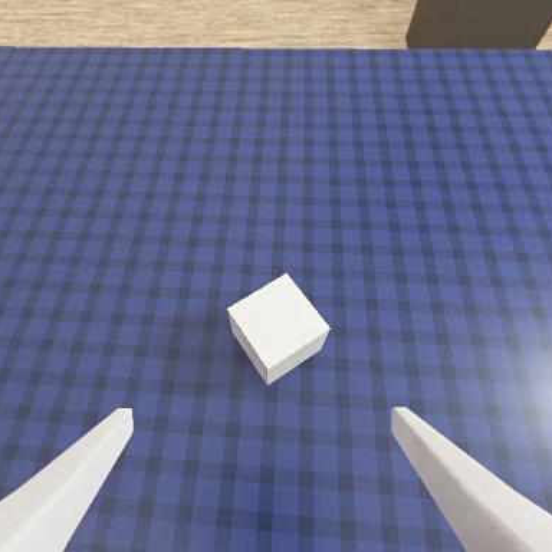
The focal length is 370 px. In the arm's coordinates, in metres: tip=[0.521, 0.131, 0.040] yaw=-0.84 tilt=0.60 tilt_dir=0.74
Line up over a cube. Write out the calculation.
Cube: at (278, 328)
Going straight down, the gripper lands at: (263, 442)
Offset right in the picture ≈ 0.011 m
Offset up in the picture ≈ 0.062 m
Picture right, in the arm's axes = (cos(yaw), sin(yaw)) = (cos(-0.84), sin(-0.84)) = (0.667, -0.745)
Picture up, in the arm's axes = (-sin(yaw), cos(yaw)) = (0.745, 0.667)
Move = offset right * picture right + offset up * picture up = 0.011 * (0.667, -0.745) + 0.062 * (0.745, 0.667) = (0.054, 0.033) m
Target = tip + move = (0.521, 0.131) + (0.054, 0.033) = (0.575, 0.164) m
Length of the move = sqrt(0.054^2 + 0.033^2) = 0.063 m
Lined up already (within 0.02 m)? 0.063 >= 0.02, so no
